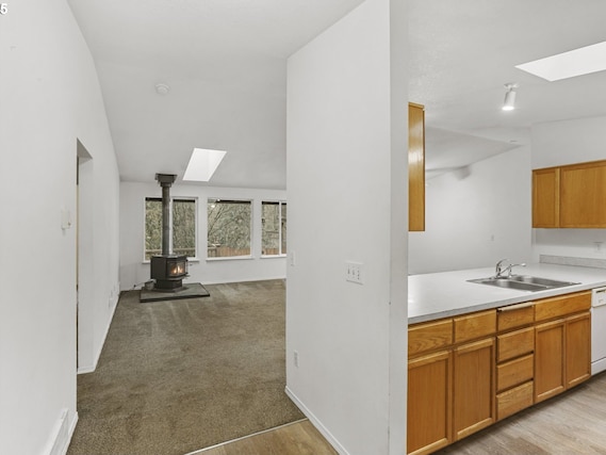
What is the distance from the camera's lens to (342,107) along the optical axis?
2050mm

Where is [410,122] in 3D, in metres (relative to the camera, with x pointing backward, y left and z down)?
(-2.05, -0.65, -0.64)

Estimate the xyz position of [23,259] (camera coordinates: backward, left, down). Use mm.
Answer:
(-1386, 1159, 133)

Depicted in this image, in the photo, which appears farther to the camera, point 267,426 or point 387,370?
point 267,426

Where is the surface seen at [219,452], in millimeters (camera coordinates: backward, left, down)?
(-2004, 496, 1340)

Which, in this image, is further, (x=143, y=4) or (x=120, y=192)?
(x=120, y=192)

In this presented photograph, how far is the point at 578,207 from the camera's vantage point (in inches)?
150

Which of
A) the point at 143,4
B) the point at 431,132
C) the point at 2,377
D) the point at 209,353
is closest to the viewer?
the point at 2,377

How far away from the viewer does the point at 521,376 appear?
2326 mm

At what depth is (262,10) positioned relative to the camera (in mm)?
2009

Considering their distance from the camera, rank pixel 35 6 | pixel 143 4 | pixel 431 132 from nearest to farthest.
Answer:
pixel 35 6
pixel 143 4
pixel 431 132

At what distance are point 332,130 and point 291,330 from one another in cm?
154

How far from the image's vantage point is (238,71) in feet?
9.81

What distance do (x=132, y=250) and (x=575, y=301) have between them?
6.95 m

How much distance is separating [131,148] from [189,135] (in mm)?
1022

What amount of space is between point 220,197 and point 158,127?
126 inches

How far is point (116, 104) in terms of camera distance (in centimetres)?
380

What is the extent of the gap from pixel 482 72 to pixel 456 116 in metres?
1.28

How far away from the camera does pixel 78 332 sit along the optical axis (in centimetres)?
301

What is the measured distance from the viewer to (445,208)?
764cm

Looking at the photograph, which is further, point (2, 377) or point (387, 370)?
point (387, 370)

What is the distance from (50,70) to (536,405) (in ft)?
12.7

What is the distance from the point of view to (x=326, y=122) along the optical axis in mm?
2205
